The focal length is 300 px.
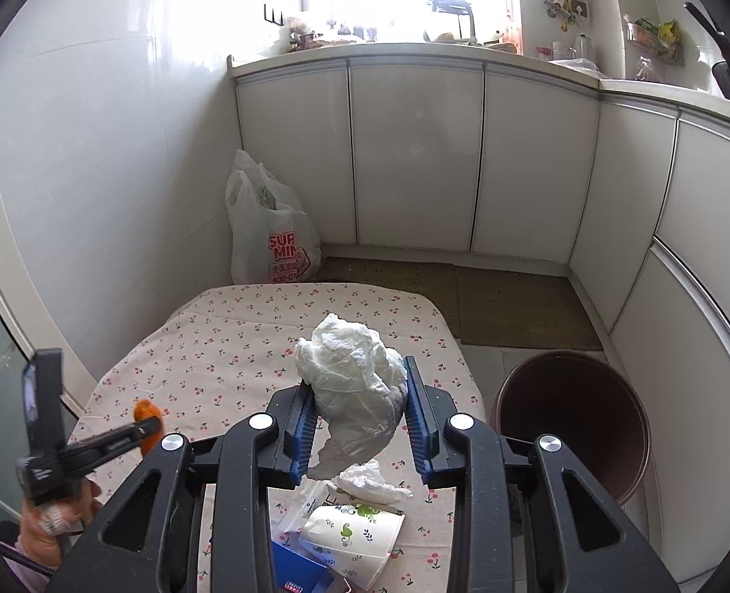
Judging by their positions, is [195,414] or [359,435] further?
[195,414]

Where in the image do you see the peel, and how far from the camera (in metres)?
[144, 409], 0.236 metres

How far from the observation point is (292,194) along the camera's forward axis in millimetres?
902

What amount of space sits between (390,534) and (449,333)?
0.33 m

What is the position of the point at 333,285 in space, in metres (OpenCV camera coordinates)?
(-0.061, -0.020, 0.566)

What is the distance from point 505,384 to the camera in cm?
33.3

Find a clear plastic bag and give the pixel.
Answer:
(306, 509)

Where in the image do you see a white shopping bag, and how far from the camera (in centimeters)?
[272,238], 86.1 centimeters

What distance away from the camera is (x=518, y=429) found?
436 millimetres

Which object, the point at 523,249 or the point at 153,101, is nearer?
the point at 153,101

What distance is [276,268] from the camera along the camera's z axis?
90.4 centimetres

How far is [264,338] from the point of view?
46.0 centimetres

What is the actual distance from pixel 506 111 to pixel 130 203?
102.0cm

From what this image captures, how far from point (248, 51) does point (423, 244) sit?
0.98m

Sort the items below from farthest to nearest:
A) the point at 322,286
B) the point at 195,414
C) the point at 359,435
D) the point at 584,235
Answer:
the point at 584,235 → the point at 322,286 → the point at 195,414 → the point at 359,435

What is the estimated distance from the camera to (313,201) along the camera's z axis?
0.98 meters

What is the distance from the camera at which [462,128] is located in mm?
740

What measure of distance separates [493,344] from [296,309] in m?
0.55

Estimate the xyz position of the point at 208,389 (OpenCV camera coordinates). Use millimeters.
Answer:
(-227, 137, 377)

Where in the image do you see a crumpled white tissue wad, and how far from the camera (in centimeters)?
[354, 383], 9.1 centimeters

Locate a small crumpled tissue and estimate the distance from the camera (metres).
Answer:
(373, 480), 0.240 metres

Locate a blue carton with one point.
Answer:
[301,577]

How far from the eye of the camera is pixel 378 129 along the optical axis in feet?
2.61
